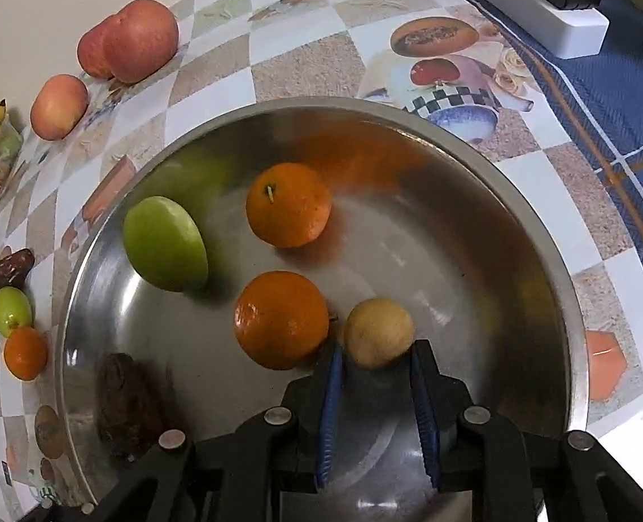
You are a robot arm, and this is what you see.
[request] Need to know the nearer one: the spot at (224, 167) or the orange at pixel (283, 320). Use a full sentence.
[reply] Between the orange at pixel (283, 320) and the spot at (224, 167), the nearer to the camera turns out to be the orange at pixel (283, 320).
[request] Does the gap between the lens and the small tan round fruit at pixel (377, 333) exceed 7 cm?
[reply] yes
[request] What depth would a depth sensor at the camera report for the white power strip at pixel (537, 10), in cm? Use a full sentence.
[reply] From where the picture was taken, the white power strip at pixel (537, 10) is about 14.2 cm away.
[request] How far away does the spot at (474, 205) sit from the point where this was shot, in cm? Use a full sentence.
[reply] In camera coordinates, the spot at (474, 205) has a depth of 11.3 cm.
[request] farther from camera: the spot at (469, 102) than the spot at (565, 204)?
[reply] yes
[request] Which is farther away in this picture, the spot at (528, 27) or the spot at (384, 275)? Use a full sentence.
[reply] Comparing the spot at (384, 275) and the spot at (528, 27), the more distant object is the spot at (528, 27).
